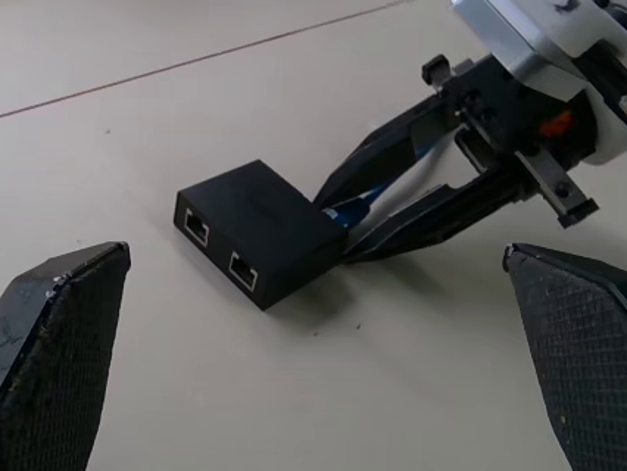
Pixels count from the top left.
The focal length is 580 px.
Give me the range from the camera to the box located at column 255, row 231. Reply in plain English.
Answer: The depth of the box located at column 255, row 231 is 8.7 inches.
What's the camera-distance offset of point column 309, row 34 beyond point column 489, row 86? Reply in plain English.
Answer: Relative to point column 489, row 86, point column 309, row 34 is further back by 6.5 inches.
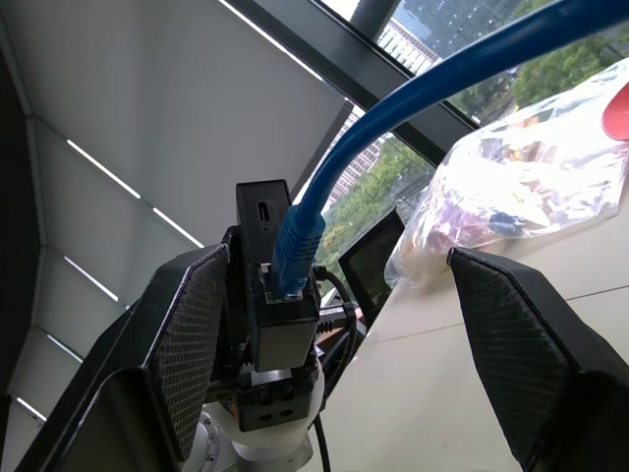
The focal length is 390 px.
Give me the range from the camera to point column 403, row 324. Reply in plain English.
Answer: The depth of point column 403, row 324 is 22.7 inches.
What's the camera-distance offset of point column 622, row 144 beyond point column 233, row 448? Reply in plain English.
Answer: Relative to point column 233, row 448, point column 622, row 144 is further back by 5.2 inches.
